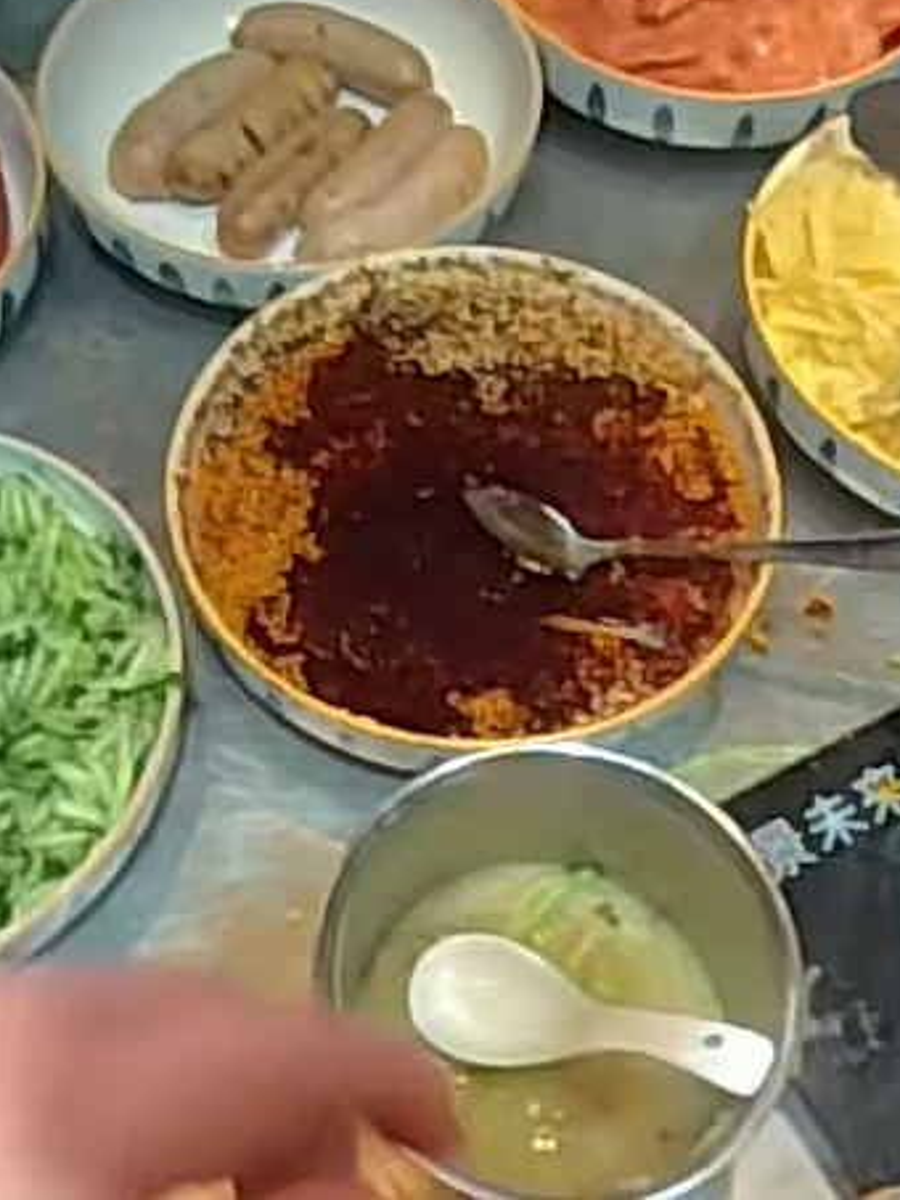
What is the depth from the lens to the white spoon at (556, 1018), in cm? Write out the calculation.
Edges: (408, 976), (758, 1092)
True span parallel to the image plane ≈ 11.6 cm
Span in pixels = √((758 - 408)² + (1092 - 976)²) = 369 px
Focal length ≈ 1690 px
Depth = focal length × true span / span in pixels = 1690 × 11.6 / 369 = 53.1 cm
